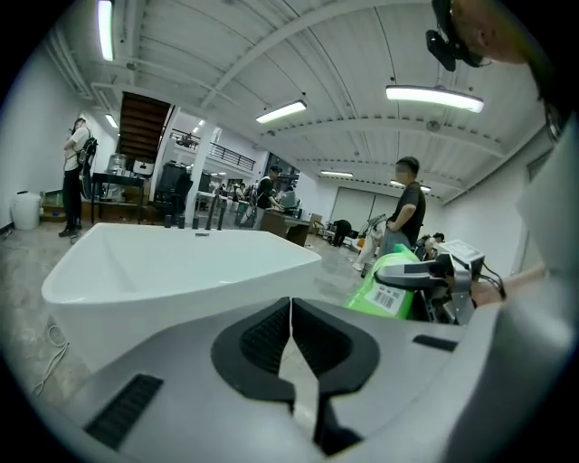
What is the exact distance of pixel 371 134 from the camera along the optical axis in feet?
7.689

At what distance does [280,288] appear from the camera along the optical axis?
0.746 metres

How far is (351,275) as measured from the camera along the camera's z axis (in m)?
2.489

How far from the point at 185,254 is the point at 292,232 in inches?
85.18

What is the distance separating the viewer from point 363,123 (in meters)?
1.982

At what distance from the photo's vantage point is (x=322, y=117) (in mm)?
2325

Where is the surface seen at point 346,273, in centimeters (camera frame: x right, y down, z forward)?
(112.0, 82.6, 250.6)

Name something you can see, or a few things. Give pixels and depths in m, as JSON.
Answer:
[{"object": "bathtub", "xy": [180, 263], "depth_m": 0.479}, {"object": "bottle", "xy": [384, 299], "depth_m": 0.150}]

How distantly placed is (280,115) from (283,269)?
2.812 m

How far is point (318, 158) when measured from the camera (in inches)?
181.29

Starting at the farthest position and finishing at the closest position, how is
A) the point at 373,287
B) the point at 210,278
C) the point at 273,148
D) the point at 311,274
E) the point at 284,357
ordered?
1. the point at 273,148
2. the point at 311,274
3. the point at 284,357
4. the point at 210,278
5. the point at 373,287

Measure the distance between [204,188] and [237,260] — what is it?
3516 mm

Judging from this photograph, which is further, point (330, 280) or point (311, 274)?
point (330, 280)

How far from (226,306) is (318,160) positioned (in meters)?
5.387

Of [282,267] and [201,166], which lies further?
[201,166]

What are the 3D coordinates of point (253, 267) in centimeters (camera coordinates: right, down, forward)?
(-17.2, 17.6, 65.0)

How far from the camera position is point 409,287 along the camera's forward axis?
144mm

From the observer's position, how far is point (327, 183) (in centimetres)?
517.3
